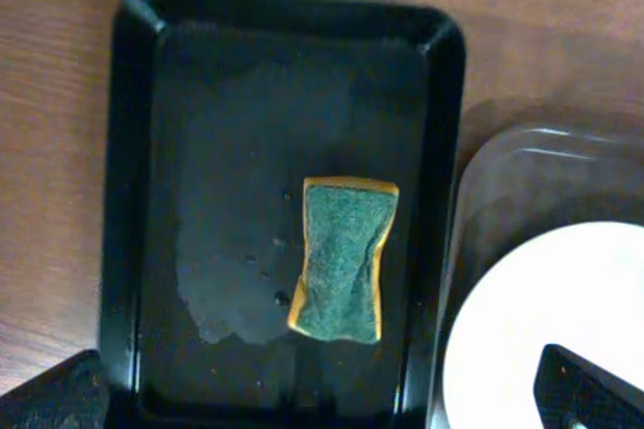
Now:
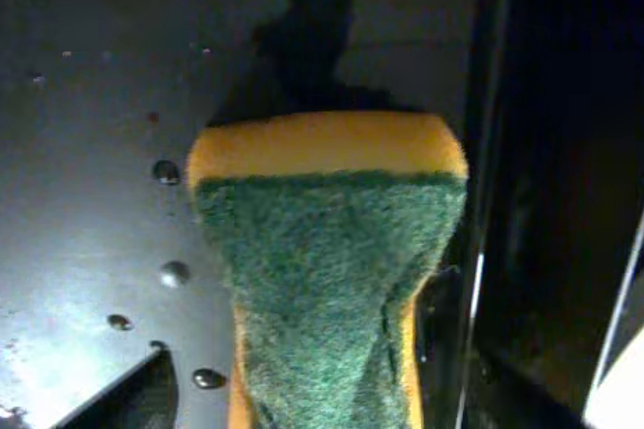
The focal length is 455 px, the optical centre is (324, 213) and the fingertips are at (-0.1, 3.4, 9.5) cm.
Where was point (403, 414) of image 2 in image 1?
[371, 296]
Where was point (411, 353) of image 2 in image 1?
[377, 274]
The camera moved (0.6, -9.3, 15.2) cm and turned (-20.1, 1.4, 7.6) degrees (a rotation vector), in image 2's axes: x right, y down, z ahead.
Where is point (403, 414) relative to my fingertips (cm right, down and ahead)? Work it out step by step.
Same point in image 1: (371, 296)
Lens distortion: small
Without the rotation = (371, 296) rotated by (20.1, -1.4, -7.6) degrees = (360, 129)
Disparity in y = 129 − 414 = -285 px
Pixels from centre = 129 − 213 = -84 px
Depth = (focal length × move down − pixels from centre × move ahead) ÷ disparity = (455 × (-9.3) − (-84) × 15.2) ÷ (-285) = (-4231.5 − (-1276.8)) ÷ (-285) = -2954.7 ÷ (-285) = 10.4 cm
Right of the camera = (x − centre x) × depth ÷ focal length = (403 − 324) × 10.4 ÷ 455 = 1.8 cm
Down from the camera = (y − centre y) × depth ÷ focal length = (414 − 213) × 10.4 ÷ 455 = 4.6 cm
From the fingertips = (right, down, depth) − fingertips = (1.8, 4.6, 10.4) − (-0.1, 3.4, 9.5) = (1.9, 1.2, 0.9) cm
Is that point where the fingertips would close? maybe
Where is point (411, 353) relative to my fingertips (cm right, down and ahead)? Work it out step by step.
Same point in image 1: (377, 274)
Lens distortion: small
Without the rotation = (377, 274) rotated by (20.1, -1.4, -7.6) degrees = (363, 106)
Disparity in y = 106 − 353 = -247 px
Pixels from centre = 106 − 213 = -107 px
Depth = (focal length × move down − pixels from centre × move ahead) ÷ disparity = (455 × (-9.3) − (-107) × 15.2) ÷ (-247) = (-4231.5 − (-1626.4)) ÷ (-247) = -2605.1 ÷ (-247) = 10.5 cm
Right of the camera = (x − centre x) × depth ÷ focal length = (411 − 324) × 10.5 ÷ 455 = 2.0 cm
Down from the camera = (y − centre y) × depth ÷ focal length = (353 − 213) × 10.5 ÷ 455 = 3.2 cm
From the fingertips = (right, down, depth) − fingertips = (2.0, 3.2, 10.5) − (-0.1, 3.4, 9.5) = (2.1, -0.2, 1.0) cm
Is that point where the fingertips would close? maybe
